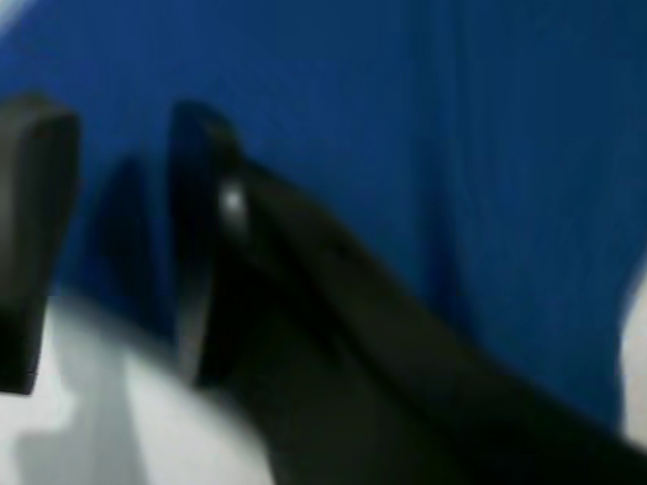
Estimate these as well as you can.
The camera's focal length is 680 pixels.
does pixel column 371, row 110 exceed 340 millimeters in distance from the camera no
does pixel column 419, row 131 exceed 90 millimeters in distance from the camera yes
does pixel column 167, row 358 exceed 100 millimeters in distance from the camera yes
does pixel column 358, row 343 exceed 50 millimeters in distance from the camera yes
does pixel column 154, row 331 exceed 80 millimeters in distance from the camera yes
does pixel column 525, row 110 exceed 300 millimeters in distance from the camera no
